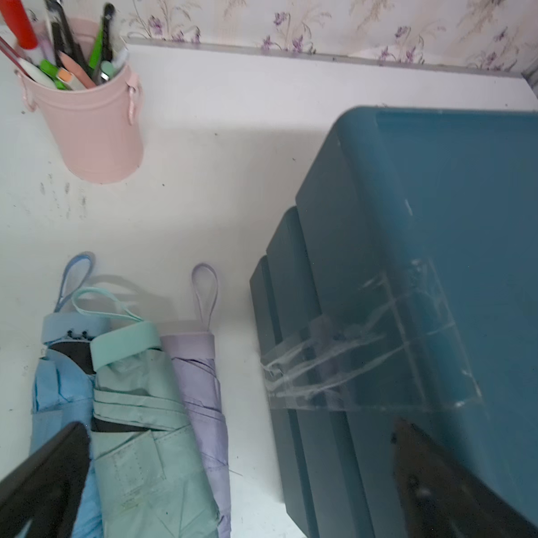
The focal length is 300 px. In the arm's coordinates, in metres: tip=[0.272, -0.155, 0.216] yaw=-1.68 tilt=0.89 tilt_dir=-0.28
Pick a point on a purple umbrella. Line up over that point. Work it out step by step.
Purple umbrella: at (201, 396)
Spot straight below the gripper: (203, 416)
Error right in the picture ≈ -0.002 m
Error up in the picture ≈ 0.015 m
Picture right, in the arm's axes = (cos(yaw), sin(yaw)) = (cos(-1.68), sin(-1.68)) = (-0.109, -0.994)
Picture up, in the arm's axes = (-sin(yaw), cos(yaw)) = (0.994, -0.109)
Move = error right · picture right + error up · picture up = -0.002 · (-0.109, -0.994) + 0.015 · (0.994, -0.109) = (0.015, 0.000) m
New position = tip + move = (0.272, -0.155) + (0.015, 0.000) = (0.287, -0.155) m
Distance to move = √(0.015² + 0.000²) = 0.015 m
Already lined up (within 0.02 m)? 0.015 < 0.02, so yes
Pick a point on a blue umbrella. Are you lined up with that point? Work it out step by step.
Blue umbrella: at (57, 396)
Spot straight below the gripper: (203, 416)
Error right in the picture ≈ -0.113 m
Error up in the picture ≈ 0.016 m
Picture right, in the arm's axes = (cos(yaw), sin(yaw)) = (cos(-1.68), sin(-1.68)) = (-0.109, -0.994)
Picture up, in the arm's axes = (-sin(yaw), cos(yaw)) = (0.994, -0.109)
Move = error right · picture right + error up · picture up = -0.113 · (-0.109, -0.994) + 0.016 · (0.994, -0.109) = (0.028, 0.111) m
New position = tip + move = (0.272, -0.155) + (0.028, 0.111) = (0.300, -0.044) m
Distance to move = √(0.028² + 0.111²) = 0.114 m
Lined up (within 0.02 m)? 0.114 ≥ 0.02, so no
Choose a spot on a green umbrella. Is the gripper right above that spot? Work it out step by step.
Green umbrella: at (141, 418)
Spot straight below the gripper: (203, 416)
Error right in the picture ≈ -0.047 m
Error up in the picture ≈ 0.001 m
Picture right, in the arm's axes = (cos(yaw), sin(yaw)) = (cos(-1.68), sin(-1.68)) = (-0.109, -0.994)
Picture up, in the arm's axes = (-sin(yaw), cos(yaw)) = (0.994, -0.109)
Move = error right · picture right + error up · picture up = -0.047 · (-0.109, -0.994) + 0.001 · (0.994, -0.109) = (0.006, 0.047) m
New position = tip + move = (0.272, -0.155) + (0.006, 0.047) = (0.278, -0.108) m
Distance to move = √(0.006² + 0.047²) = 0.047 m
Lined up (within 0.02 m)? 0.047 ≥ 0.02, so no
